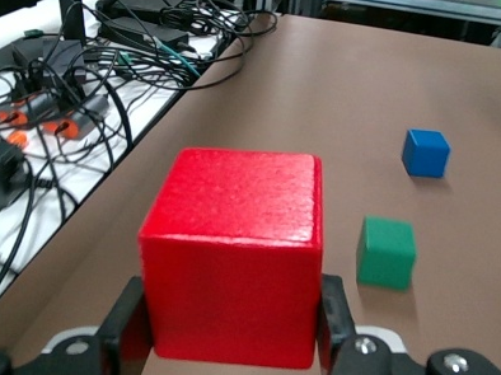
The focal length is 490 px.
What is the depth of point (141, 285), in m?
0.149
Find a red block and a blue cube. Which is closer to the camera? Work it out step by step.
Red block: pixel (230, 234), depth ≈ 12.8 cm
Blue cube: pixel (426, 151), depth ≈ 67.4 cm
Depths: 12.8 < 67.4
Answer: red block
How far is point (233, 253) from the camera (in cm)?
12.7
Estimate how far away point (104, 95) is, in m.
0.782
